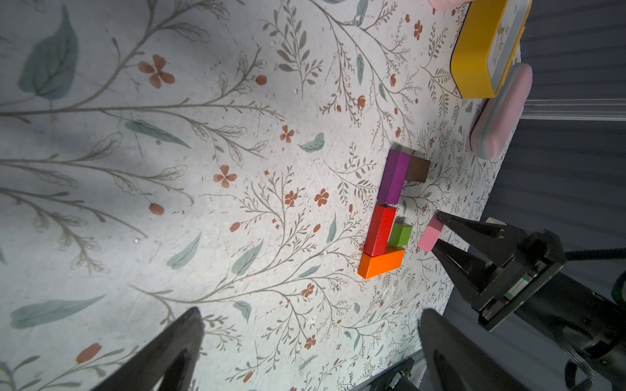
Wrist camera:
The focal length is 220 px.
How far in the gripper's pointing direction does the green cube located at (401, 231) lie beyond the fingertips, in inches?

The forward distance from the fingertips along the approach axis to the green cube located at (401, 231) is 7.4 inches.

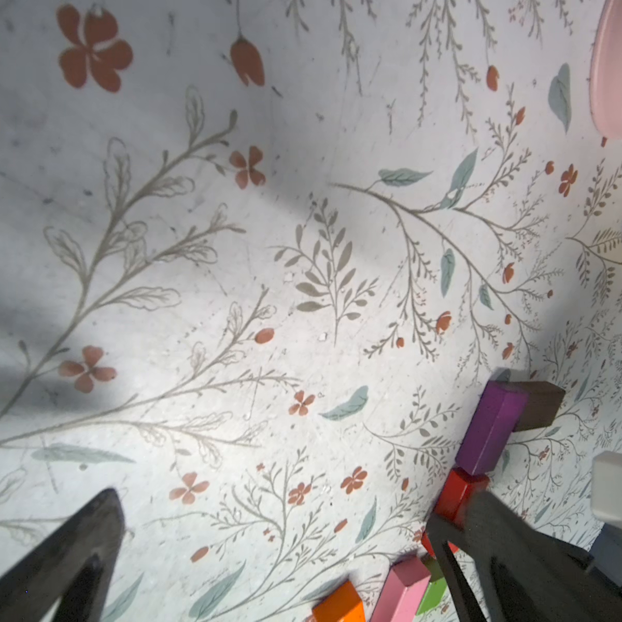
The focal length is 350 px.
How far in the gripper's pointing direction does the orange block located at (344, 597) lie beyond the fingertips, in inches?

The forward distance from the fingertips along the approach axis to the orange block located at (344, 597) is 2.2 inches.

